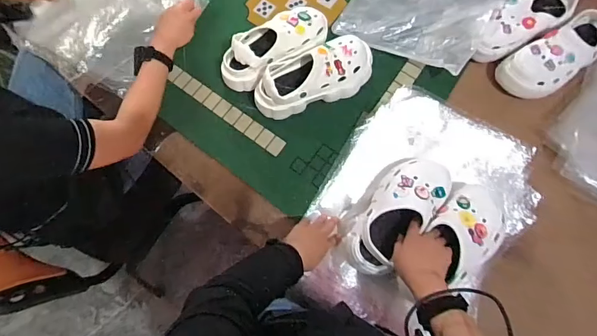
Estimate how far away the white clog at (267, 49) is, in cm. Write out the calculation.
Edge pixels: (223, 80), (323, 13)
Physical size ≈ 27.8 cm
Apparent size = √((323 − 223)² + (80 − 13)²) = 120 px
Focal length ≈ 380 px
Distance = focal length × physical size ÷ apparent size = 380 × 27.8 ÷ 120 = 88.0 cm
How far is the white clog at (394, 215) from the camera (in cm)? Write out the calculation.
Edge pixels: (436, 162), (356, 269)
Physical size ≈ 24.7 cm
Apparent size = √((436 − 356)² + (269 − 162)²) = 134 px
Distance = focal length × physical size ÷ apparent size = 380 × 24.7 ÷ 134 = 70.0 cm
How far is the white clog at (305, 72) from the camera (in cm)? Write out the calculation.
Edge pixels: (255, 104), (372, 55)
Physical size ≈ 26.9 cm
Apparent size = √((372 − 255)² + (104 − 55)²) = 127 px
Distance = focal length × physical size ÷ apparent size = 380 × 26.9 ÷ 127 = 80.5 cm
